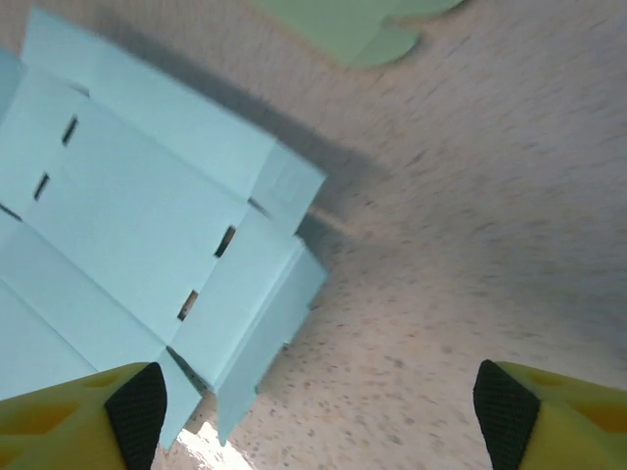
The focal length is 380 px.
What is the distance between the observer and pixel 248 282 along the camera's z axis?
213 mm

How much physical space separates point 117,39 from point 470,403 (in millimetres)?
345

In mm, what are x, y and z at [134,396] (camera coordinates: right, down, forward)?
(-37, 33, 79)

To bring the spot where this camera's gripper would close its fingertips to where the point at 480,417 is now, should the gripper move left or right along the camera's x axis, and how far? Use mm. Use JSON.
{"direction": "right", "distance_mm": 38}

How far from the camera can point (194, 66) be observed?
0.892 ft

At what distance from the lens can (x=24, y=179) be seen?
0.269 m

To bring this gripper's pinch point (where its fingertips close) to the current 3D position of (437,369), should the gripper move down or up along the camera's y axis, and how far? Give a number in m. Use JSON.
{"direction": "down", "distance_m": 0.035}

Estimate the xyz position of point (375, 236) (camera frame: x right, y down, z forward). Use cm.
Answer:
(3.5, -0.1, 22.3)

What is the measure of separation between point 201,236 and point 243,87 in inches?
4.26

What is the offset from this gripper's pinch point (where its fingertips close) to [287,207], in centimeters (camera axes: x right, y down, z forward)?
(-1.6, -5.1, 10.5)

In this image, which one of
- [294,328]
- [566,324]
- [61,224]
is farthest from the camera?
[61,224]

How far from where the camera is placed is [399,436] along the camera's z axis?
0.653 ft

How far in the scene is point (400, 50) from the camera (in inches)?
8.99

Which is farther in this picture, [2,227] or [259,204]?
[2,227]

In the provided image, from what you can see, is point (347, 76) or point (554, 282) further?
point (347, 76)

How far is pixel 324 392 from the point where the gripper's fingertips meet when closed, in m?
0.127

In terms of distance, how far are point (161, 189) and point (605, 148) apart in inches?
10.22

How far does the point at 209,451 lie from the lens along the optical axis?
21.4cm

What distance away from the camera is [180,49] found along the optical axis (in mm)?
278

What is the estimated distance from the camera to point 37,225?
265mm

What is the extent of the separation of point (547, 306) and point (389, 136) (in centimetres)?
12.9

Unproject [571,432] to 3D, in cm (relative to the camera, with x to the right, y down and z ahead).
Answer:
(4.1, 3.1, 6.0)

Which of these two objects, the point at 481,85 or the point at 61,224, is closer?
the point at 481,85

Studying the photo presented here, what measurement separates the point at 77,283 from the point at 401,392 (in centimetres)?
21.5

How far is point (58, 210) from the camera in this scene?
0.262 metres

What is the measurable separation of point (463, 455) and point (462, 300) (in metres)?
0.078

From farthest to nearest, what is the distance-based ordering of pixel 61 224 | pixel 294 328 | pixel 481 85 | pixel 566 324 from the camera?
pixel 61 224
pixel 481 85
pixel 566 324
pixel 294 328
